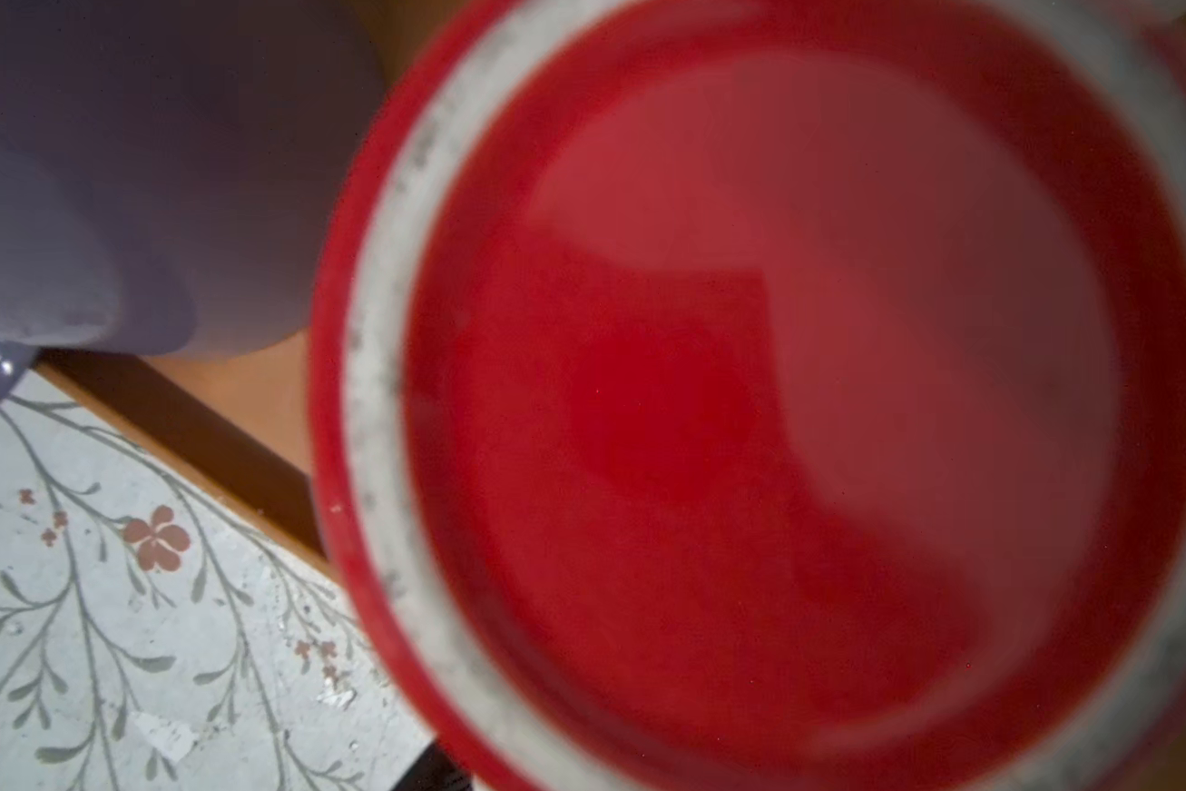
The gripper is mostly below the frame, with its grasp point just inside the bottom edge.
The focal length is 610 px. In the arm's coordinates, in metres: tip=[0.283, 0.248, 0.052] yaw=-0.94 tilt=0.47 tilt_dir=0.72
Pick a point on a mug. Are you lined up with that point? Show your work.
Mug: pixel (90, 81)
Where the gripper would land: (659, 675)
Gap right in the picture ~ -0.067 m
Gap up in the picture ~ 0.087 m
Picture right, in the arm's axes = (cos(yaw), sin(yaw)) = (cos(-0.94), sin(-0.94)) = (0.590, -0.808)
Picture up, in the arm's axes = (-sin(yaw), cos(yaw)) = (0.808, 0.590)
Move = gap right * picture right + gap up * picture up = -0.067 * (0.590, -0.808) + 0.087 * (0.808, 0.590) = (0.031, 0.105) m
New position = tip + move = (0.283, 0.248) + (0.031, 0.105) = (0.314, 0.353) m
Length of the move = sqrt(0.031**2 + 0.105**2) = 0.109 m
Lined up (within 0.02 m)? 0.109 >= 0.02, so no
